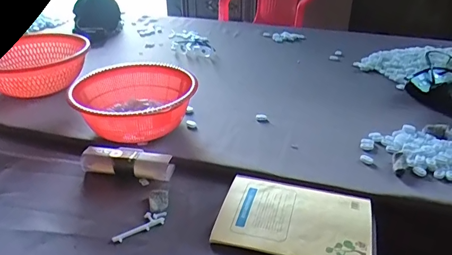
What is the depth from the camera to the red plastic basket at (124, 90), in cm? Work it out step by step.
Edge pixels: (67, 91), (196, 91)
Real size across the line of sight ≈ 24.8 cm
Size in the image = 196 − 67 = 129 px
Focal length ≈ 390 px
Distance from the camera = focal length × real size ÷ size in the image = 390 × 24.8 ÷ 129 = 75.0 cm
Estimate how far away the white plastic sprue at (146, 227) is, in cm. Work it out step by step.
Edge pixels: (111, 238), (167, 213)
Real size across the line of sight ≈ 8.7 cm
Size in the image = √((167 − 111)² + (238 − 213)²) = 61 px
Distance from the camera = focal length × real size ÷ size in the image = 390 × 8.7 ÷ 61 = 55.6 cm
